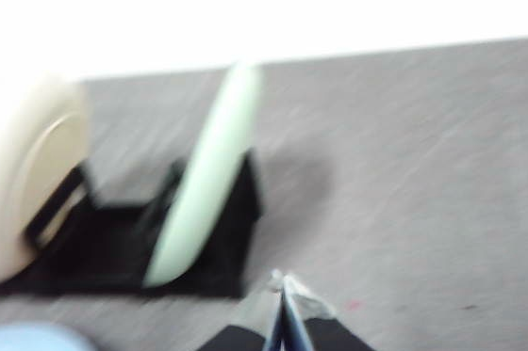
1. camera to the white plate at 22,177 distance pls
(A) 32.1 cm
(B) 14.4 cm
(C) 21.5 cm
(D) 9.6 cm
(A)
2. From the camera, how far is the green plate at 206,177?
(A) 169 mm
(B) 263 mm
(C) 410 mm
(B)
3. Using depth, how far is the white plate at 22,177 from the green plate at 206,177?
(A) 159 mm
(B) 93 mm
(A)
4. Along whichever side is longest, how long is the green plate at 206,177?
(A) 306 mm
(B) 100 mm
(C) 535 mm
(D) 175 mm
(D)
